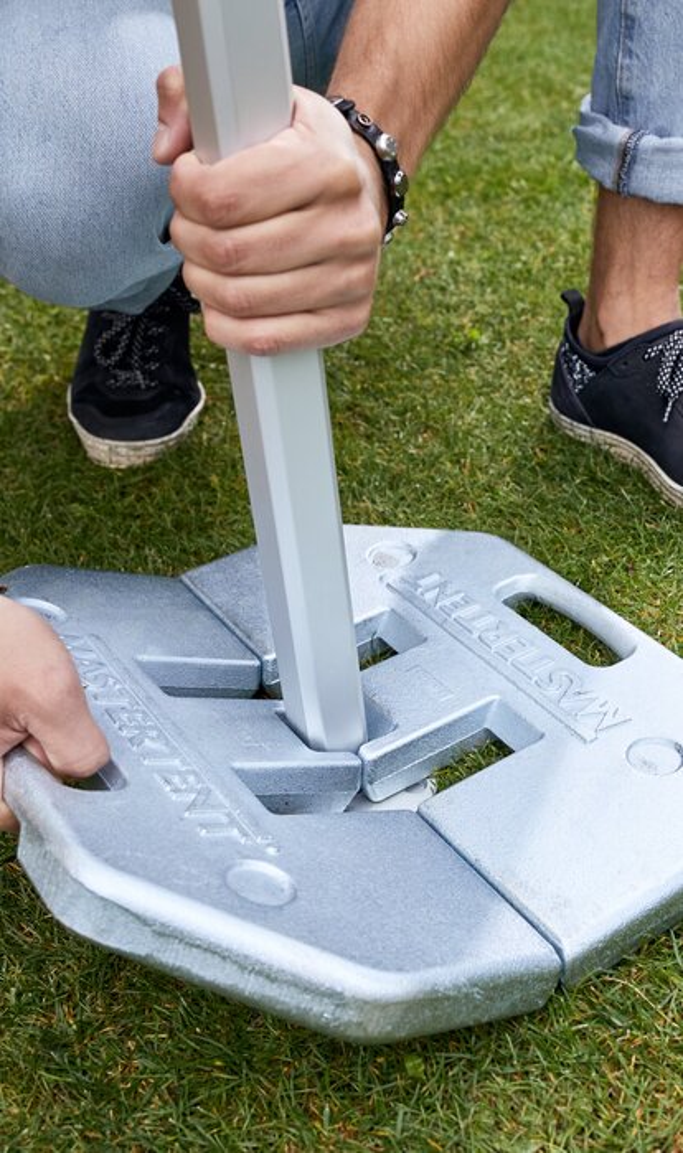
Operator: In this picture, how far from the camera is the white sneaker sole at (132,447)? Report lengths in feet. Answer in JSON.
Robot: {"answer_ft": 5.2}
Operator: In this picture, how far from the camera is the black sneaker at (136,381)? Report lengths in feet. Answer in JSON.
Robot: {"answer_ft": 5.3}
Operator: In this picture, how far from the camera is point (142,617)? Report lengths in feet. Answer in JSON.
Robot: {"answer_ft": 4.3}
Operator: In this picture, how far from the camera is point (362,563)? Report lengths in feet. Answer in JSON.
Robot: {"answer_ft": 4.6}
Operator: In this picture, how far from the camera is point (332,320)? Report lengths in feet. Answer in JSON.
Robot: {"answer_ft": 3.5}
Operator: In this picture, how far from the camera is point (216,896)? Report lengths in feet. Answer in JSON.
Robot: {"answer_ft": 3.5}
